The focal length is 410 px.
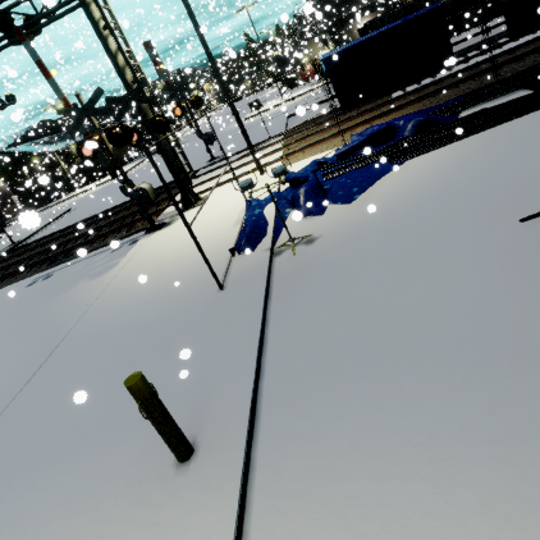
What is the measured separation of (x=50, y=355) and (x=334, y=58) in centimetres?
1157

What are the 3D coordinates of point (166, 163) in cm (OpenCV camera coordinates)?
(-384, -403, 1499)

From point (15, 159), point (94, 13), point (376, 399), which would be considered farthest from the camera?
point (15, 159)

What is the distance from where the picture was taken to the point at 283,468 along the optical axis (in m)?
4.26

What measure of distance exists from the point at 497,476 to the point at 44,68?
15128 millimetres

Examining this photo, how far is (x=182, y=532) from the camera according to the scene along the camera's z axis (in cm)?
398

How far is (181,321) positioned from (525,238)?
226 inches

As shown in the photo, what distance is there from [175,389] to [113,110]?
10.5 meters

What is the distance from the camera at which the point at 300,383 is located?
5.19m

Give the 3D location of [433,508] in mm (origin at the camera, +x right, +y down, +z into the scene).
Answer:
(1270, 1834, 3370)

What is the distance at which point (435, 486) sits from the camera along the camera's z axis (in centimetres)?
351

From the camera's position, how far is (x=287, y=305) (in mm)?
6870

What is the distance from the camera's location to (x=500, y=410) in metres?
3.80

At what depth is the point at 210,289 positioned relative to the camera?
8.33m

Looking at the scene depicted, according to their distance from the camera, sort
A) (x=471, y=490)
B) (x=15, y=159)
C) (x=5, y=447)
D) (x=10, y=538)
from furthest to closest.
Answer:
(x=15, y=159) → (x=5, y=447) → (x=10, y=538) → (x=471, y=490)

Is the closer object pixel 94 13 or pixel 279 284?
pixel 279 284

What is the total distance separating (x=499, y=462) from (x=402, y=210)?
18.0 feet

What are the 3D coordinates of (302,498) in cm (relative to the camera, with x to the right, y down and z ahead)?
(30, 204, 392)

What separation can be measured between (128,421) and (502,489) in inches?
175

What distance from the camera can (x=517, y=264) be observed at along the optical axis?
5.32 meters

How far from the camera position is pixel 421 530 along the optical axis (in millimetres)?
3281

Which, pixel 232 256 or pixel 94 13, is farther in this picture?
pixel 94 13

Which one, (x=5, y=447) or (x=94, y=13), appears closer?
(x=5, y=447)
